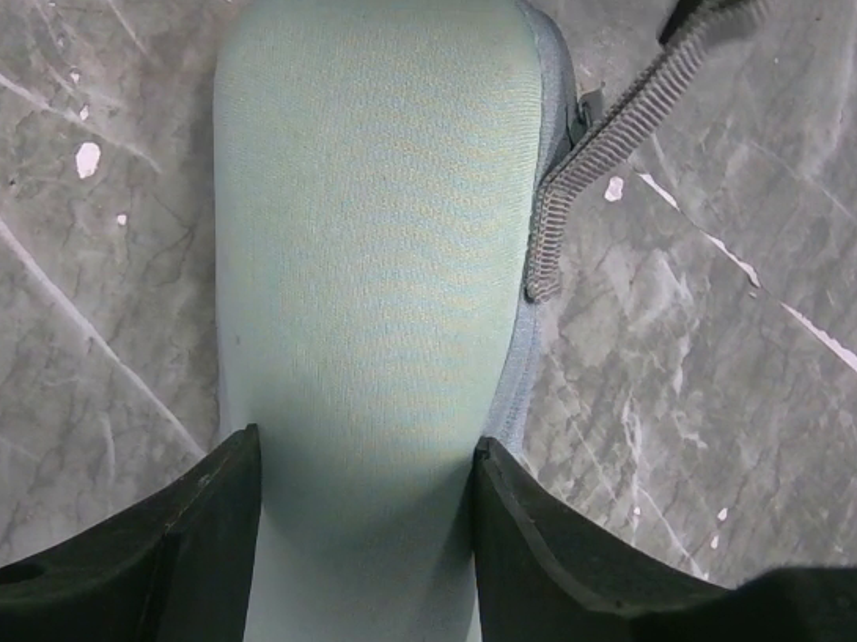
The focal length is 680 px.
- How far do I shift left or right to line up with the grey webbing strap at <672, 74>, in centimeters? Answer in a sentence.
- With respect to the gripper tips, the lateral displacement of the grey webbing strap at <672, 74> is 5.7 cm right.
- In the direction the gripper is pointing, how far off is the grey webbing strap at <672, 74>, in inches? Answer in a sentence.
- Ignoring sideways offset, the grey webbing strap at <672, 74> is ahead of the fingertips along the approach axis by 1.5 in.
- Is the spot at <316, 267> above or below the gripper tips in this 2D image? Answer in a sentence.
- In the 2D image, the spot at <316, 267> is above the gripper tips.
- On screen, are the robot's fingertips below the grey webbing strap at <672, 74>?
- Yes.
